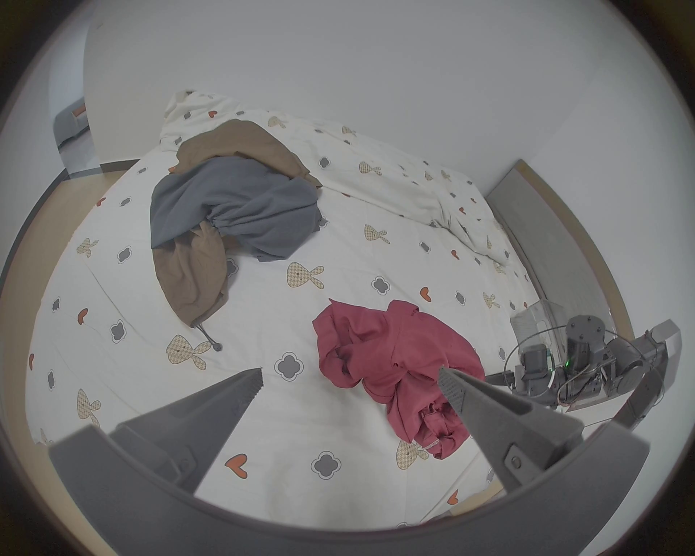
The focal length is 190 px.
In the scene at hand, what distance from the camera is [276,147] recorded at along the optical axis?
0.35 m

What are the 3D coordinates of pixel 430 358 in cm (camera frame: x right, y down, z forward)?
(11.6, 11.2, 23.9)

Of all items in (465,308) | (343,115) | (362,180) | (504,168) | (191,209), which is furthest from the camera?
(504,168)

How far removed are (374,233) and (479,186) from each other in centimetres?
118.1

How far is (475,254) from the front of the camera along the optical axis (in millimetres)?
677

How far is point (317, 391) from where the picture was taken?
0.931 ft

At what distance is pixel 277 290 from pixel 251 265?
79 mm

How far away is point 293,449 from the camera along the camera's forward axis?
222 millimetres

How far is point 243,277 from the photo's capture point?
0.34 metres

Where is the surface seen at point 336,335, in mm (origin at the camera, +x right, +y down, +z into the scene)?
(-17, 88, 285)

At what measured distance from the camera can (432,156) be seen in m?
0.94

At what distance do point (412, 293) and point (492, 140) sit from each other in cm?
120.5

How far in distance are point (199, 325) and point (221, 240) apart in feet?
0.50

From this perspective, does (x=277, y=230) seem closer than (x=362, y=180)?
Yes

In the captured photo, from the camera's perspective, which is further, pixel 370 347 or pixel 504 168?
pixel 504 168

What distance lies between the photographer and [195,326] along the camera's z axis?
265 millimetres

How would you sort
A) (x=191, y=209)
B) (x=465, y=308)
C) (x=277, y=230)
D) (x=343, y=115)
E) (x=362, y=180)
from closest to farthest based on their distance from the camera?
(x=191, y=209) < (x=277, y=230) < (x=465, y=308) < (x=362, y=180) < (x=343, y=115)

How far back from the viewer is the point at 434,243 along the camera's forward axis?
0.61 m

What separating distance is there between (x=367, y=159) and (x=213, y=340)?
70.9 cm

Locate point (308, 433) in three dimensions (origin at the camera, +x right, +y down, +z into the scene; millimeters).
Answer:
(-61, 245, 242)

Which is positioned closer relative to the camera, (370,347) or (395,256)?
(370,347)

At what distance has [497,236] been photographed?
726mm

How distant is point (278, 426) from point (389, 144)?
1166 millimetres
